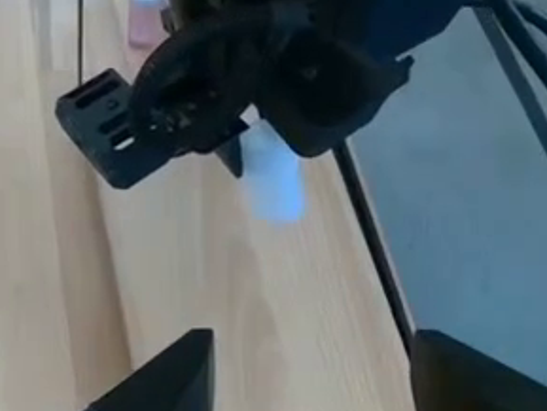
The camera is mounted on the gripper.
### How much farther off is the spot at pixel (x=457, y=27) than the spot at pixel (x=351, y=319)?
about 1718 mm

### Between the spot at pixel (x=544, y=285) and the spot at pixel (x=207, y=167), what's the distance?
about 1501 mm

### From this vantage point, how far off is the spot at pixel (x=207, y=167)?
about 486 mm

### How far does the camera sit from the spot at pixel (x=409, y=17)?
about 206 mm

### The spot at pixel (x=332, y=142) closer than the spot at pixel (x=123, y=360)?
yep

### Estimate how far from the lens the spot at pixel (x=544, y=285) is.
about 1724 mm

